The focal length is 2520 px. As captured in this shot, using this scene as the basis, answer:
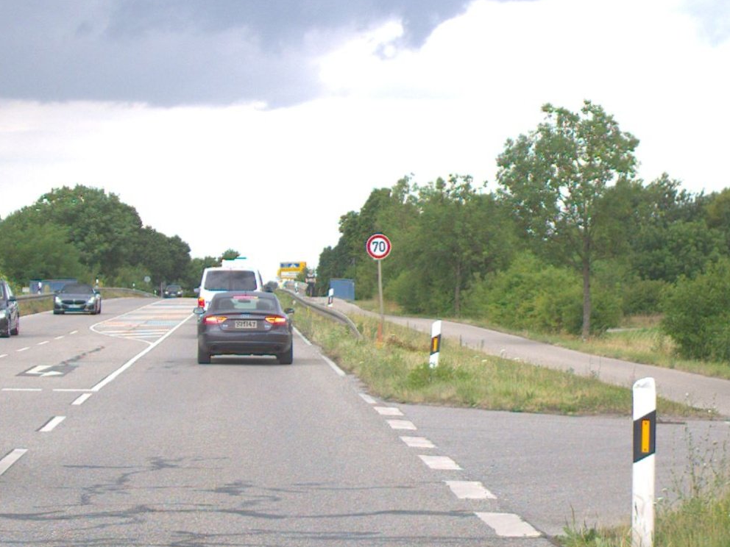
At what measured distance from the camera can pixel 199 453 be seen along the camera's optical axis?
74.7 ft

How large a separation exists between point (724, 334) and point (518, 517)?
1405 inches

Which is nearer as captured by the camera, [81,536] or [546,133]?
[81,536]

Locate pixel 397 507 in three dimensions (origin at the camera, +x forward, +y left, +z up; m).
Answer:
(17.49, -0.22, -1.61)

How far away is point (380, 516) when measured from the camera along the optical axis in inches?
666

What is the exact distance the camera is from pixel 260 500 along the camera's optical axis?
59.1 feet

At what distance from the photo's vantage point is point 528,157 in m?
68.9

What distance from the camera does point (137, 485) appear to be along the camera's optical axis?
63.2ft

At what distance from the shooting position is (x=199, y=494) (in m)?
18.5

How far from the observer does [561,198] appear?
2681 inches

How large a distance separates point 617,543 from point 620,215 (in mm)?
55084

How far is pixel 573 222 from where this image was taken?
6758cm

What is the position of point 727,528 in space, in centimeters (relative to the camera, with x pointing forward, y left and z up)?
(1438, -206, -144)

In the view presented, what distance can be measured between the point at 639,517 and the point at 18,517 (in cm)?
413

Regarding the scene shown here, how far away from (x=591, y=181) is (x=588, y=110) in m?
1.97

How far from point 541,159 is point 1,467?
161ft

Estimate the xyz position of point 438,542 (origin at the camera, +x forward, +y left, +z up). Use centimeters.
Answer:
(1516, -45, -161)

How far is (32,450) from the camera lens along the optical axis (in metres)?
22.7

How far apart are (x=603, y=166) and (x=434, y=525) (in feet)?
176
